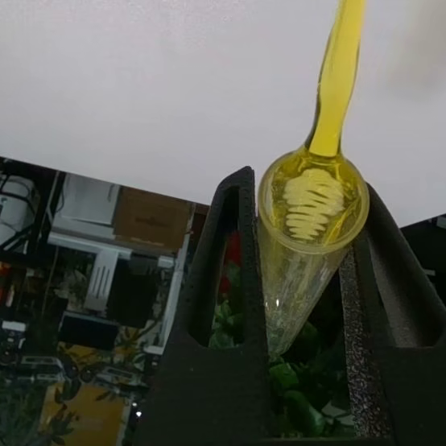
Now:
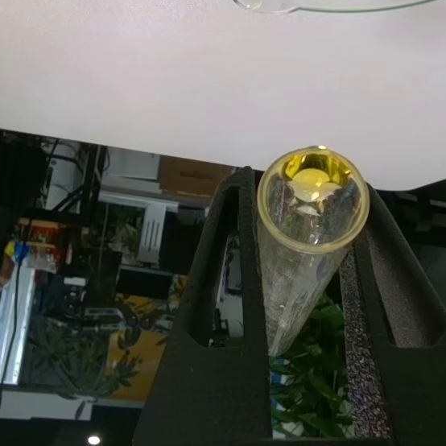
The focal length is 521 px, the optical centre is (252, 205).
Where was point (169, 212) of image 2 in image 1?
[121, 260]
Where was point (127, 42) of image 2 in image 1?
[85, 43]
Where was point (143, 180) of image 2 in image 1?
[97, 225]
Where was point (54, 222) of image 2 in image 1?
out of view
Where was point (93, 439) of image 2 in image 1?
out of view
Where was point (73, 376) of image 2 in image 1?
[1, 431]
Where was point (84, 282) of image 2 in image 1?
[23, 327]
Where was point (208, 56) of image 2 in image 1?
[171, 66]
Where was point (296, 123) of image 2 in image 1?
[259, 153]
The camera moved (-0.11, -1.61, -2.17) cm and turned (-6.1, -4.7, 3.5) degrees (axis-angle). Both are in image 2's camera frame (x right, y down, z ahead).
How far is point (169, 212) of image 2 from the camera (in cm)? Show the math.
Same point in image 1: (121, 260)
Lens distortion: small
Corrected for the turn = (121, 260) rotated by (6.1, 4.7, -3.5) degrees = (168, 210)
Disparity in y = 210 - 212 = -2 px, too small to triangulate
Depth: about 296.3 cm
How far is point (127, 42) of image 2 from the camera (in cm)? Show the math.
Same point in image 1: (85, 43)
Lens distortion: small
Corrected for the turn = (85, 43) rotated by (6.1, 4.7, -3.5) degrees = (114, -6)
Disparity in y = -6 - 42 = -48 px
Pixels from centre = -6 - 205 = -211 px
Depth = (focal length * move down - pixels from centre * move ahead) / disparity = (521 * (-1.61) - (-211) * (-2.17)) / (-48) = (-838.81 - 457.87) / (-48) = -1296.68 / (-48) = 27.0 cm
